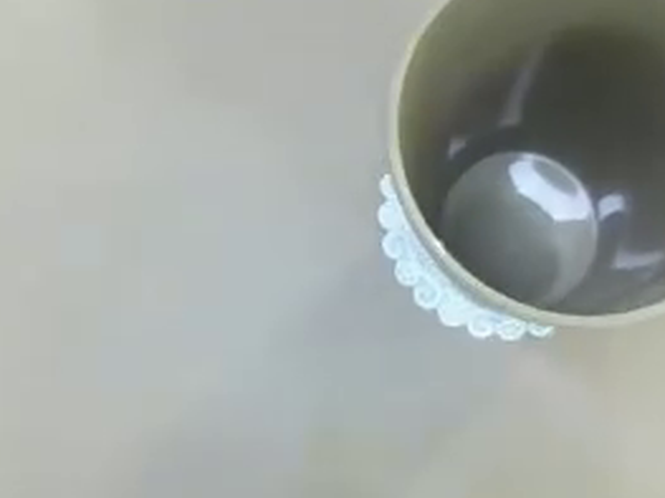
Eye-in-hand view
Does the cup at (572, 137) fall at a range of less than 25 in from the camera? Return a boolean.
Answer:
True
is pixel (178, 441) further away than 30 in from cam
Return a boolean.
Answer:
False
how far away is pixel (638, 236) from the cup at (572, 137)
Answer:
1.9 in.
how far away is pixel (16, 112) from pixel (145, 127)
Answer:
2.4 in.
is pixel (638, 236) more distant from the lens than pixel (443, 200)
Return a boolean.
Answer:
False
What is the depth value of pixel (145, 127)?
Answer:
14.6 in.
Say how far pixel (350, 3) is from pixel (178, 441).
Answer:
7.5 in.
